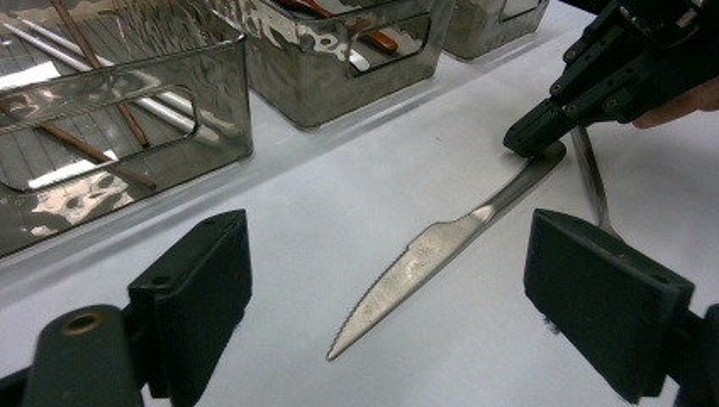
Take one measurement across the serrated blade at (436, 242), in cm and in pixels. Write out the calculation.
Actual span ≈ 2.3 cm
Endpoints: (426, 230), (452, 261)
Span in pixels = √((452 - 426)² + (261 - 230)²) = 40 px
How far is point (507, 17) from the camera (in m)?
0.354
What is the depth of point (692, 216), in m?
0.247
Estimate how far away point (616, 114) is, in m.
0.209
